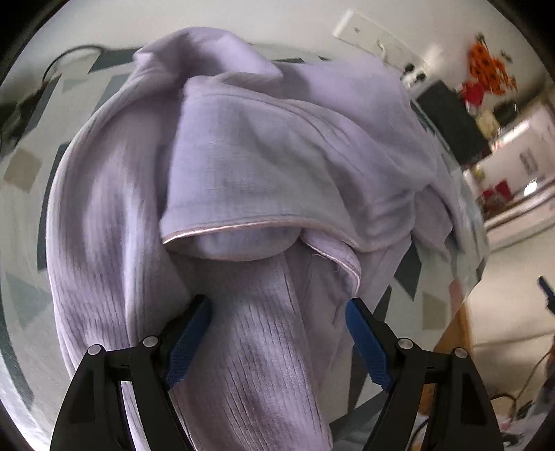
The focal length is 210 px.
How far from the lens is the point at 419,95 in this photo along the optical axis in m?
0.469

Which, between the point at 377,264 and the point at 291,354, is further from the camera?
the point at 377,264

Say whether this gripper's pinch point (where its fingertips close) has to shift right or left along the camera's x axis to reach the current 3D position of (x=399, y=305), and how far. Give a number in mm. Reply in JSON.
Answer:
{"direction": "right", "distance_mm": 134}

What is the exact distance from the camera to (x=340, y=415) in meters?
0.127

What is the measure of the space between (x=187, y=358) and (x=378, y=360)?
0.255ft

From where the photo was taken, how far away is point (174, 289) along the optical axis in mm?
92

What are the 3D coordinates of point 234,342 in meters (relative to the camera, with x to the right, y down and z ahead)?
(-0.022, 0.052, 0.098)

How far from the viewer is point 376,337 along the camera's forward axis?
0.075 m

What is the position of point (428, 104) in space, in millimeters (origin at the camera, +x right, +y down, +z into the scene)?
(497, -441, 461)

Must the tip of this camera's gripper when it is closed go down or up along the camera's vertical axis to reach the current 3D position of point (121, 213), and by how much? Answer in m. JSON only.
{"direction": "up", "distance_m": 0.047}

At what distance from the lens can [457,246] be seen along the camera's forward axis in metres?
0.297

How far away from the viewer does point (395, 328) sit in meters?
0.186

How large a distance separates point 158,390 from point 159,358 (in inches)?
0.72

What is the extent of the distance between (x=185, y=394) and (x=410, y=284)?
246mm

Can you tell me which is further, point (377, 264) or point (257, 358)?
point (377, 264)

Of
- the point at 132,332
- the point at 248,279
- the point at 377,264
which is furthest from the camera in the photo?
the point at 377,264

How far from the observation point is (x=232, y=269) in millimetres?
111

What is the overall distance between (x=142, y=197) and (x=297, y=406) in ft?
0.423

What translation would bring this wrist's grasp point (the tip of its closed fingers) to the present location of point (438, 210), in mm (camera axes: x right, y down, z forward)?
(232, -76, 110)

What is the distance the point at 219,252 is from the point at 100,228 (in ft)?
0.205

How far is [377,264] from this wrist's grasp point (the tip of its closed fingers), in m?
0.105

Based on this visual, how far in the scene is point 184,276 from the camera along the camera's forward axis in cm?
10.1

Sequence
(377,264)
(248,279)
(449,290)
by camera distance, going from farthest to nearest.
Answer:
1. (449,290)
2. (377,264)
3. (248,279)

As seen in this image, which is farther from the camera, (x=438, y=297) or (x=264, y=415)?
(x=438, y=297)

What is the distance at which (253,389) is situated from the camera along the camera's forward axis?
0.089 meters

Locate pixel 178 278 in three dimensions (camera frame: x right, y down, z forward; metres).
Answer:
(-0.048, 0.019, 0.094)

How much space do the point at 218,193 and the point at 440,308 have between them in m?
0.324
